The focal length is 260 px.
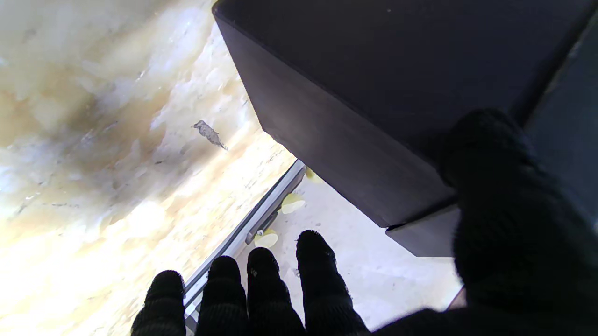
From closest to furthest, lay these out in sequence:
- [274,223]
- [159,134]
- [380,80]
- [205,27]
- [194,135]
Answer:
[380,80] → [205,27] → [159,134] → [194,135] → [274,223]

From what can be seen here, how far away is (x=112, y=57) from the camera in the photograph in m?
0.10

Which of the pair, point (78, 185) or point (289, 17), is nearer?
point (289, 17)

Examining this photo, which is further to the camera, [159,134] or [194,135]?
[194,135]

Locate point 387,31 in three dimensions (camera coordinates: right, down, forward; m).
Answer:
(0.041, -0.056, 0.104)

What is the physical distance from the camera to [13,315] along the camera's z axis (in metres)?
0.16

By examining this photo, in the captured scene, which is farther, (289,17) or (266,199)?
(266,199)

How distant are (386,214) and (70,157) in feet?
0.58

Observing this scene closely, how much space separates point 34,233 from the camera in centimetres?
13.1

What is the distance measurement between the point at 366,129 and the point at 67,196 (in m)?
0.15

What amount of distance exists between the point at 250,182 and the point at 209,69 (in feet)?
0.68

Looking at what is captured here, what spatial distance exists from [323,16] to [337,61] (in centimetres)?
2.3

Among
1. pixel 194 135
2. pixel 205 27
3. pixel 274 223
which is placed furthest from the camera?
pixel 274 223

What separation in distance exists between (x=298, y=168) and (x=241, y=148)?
0.841 ft

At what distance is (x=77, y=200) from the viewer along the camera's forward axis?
0.458ft

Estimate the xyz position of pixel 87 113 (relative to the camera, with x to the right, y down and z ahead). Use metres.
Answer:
(-0.089, -0.024, 0.112)

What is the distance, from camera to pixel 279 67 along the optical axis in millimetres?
118

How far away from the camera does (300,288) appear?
435 mm

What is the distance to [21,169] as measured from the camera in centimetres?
10.6

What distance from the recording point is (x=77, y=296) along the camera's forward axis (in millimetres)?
201

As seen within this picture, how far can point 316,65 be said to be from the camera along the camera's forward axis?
0.346 ft

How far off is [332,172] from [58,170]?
0.16m

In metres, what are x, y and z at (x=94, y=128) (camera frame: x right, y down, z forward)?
(-0.091, -0.018, 0.119)
